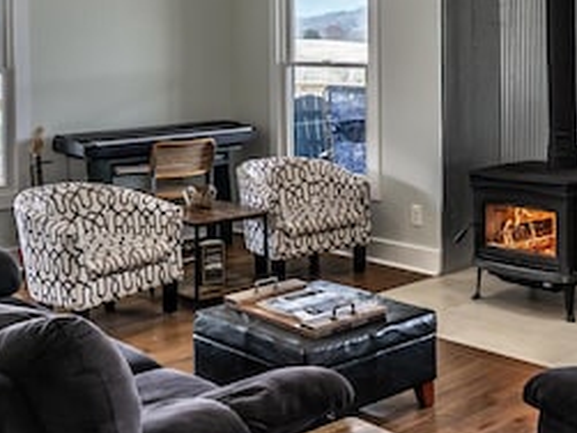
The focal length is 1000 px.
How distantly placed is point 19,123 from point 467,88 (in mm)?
2955

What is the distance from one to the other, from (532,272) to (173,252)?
1.97 meters

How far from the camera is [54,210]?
5297 mm

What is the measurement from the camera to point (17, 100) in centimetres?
677

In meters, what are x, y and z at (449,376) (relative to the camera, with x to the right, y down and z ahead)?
(0.73, 0.72, 4.50)

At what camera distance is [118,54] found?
7265 millimetres

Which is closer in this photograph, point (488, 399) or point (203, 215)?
point (488, 399)

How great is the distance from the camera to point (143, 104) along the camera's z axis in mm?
7410

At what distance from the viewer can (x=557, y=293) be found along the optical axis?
584 cm

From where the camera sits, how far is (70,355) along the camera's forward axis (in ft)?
7.15

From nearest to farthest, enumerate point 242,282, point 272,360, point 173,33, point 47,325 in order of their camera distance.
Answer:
point 47,325 < point 272,360 < point 242,282 < point 173,33

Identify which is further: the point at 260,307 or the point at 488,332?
the point at 488,332

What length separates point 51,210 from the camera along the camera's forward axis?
5.30 metres

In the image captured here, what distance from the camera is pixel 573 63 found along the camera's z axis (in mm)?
5646

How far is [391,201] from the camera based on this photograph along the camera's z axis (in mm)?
6637

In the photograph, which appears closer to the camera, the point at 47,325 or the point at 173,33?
the point at 47,325

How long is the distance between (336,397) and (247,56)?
5.29 m

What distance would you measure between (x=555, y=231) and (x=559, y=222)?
0.09m

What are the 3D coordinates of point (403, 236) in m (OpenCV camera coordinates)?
(0.76, 0.13, 6.59)

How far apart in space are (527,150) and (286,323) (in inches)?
121

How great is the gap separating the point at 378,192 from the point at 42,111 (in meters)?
2.32

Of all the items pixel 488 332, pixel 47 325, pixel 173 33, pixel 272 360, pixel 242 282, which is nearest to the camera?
pixel 47 325

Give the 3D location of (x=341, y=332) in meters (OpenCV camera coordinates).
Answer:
(0.21, 0.44, 3.85)
